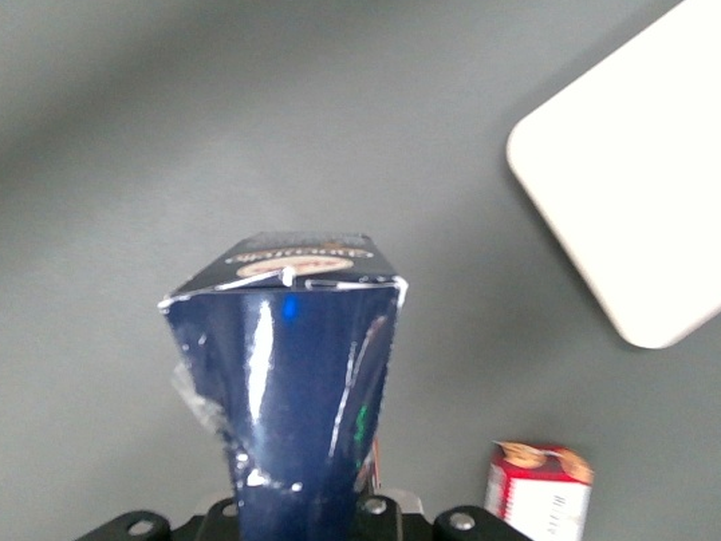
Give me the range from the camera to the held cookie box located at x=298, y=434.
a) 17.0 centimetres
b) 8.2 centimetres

b) 8.2 centimetres

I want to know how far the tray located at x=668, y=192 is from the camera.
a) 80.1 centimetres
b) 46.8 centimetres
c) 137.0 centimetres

b) 46.8 centimetres

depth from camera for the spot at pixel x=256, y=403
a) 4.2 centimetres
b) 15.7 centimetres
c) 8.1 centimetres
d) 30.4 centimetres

c) 8.1 centimetres

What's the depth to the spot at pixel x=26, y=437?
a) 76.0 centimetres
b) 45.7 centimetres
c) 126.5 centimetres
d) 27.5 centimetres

b) 45.7 centimetres

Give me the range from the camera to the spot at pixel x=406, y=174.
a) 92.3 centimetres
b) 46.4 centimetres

b) 46.4 centimetres

